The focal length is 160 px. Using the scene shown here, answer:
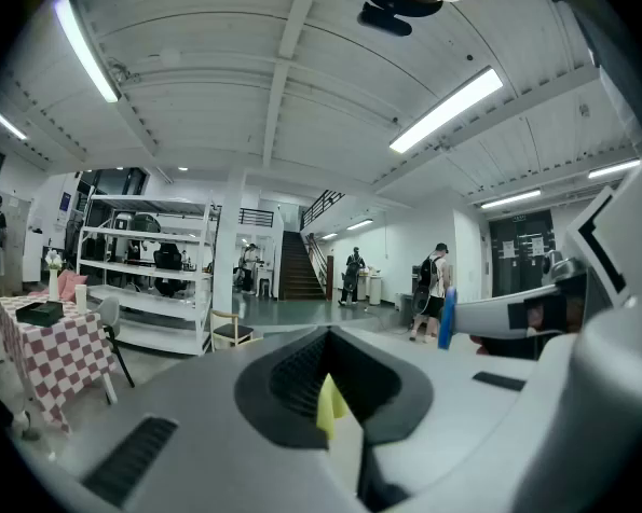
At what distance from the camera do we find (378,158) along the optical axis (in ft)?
6.972

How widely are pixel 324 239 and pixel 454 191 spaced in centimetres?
423.9

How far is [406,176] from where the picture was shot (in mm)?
2141

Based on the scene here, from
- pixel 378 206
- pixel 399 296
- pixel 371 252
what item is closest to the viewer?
pixel 399 296

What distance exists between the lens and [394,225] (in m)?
3.901

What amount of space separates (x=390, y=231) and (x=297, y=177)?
280.3cm

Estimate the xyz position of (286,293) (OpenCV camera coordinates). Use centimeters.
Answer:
(-91.8, 99.4, 423.2)

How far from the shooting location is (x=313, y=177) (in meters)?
2.494

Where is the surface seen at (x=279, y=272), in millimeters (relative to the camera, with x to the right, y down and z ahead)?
(-1032, 398, 4023)

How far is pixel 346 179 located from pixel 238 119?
6.351ft

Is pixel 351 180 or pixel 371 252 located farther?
pixel 371 252

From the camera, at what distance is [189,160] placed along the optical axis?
5.806ft

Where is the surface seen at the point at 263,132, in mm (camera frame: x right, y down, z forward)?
(-746, -1588, 1698)

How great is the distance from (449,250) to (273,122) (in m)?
3.411

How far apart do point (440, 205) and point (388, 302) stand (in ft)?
8.777

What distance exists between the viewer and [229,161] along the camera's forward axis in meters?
2.004

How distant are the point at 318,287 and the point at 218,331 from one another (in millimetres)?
3404

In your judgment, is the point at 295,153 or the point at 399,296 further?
the point at 399,296

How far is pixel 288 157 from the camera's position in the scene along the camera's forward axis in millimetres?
2262

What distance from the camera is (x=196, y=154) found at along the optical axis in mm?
1813

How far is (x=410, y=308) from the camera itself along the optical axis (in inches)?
123.84

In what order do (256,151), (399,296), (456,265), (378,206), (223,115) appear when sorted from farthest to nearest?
(378,206) → (399,296) → (456,265) → (256,151) → (223,115)

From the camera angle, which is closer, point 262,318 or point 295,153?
point 295,153
